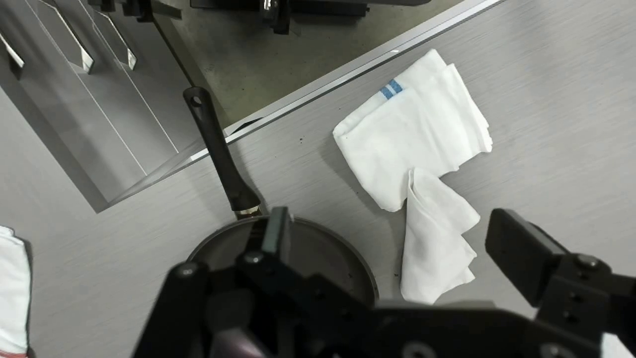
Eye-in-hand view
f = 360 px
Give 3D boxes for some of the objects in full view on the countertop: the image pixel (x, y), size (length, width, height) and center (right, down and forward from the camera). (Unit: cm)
1. white cloth napkin: [427, 118], [19.3, 15.9, 2.5], [13.4, -6.3, 52.5] cm

